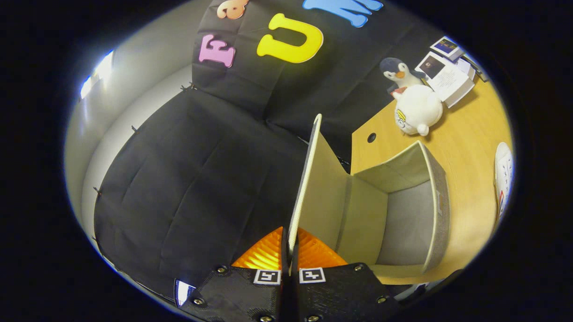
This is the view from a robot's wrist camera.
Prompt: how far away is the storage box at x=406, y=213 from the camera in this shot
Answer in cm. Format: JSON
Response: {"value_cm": 27.4}

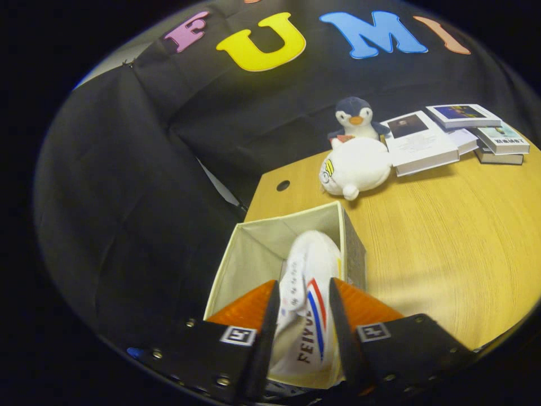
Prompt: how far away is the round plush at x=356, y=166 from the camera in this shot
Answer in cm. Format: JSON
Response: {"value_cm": 37.5}

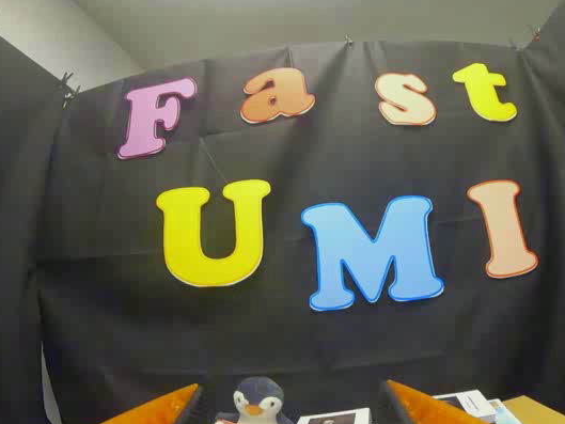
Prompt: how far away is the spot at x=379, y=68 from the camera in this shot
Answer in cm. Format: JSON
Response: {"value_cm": 105.5}

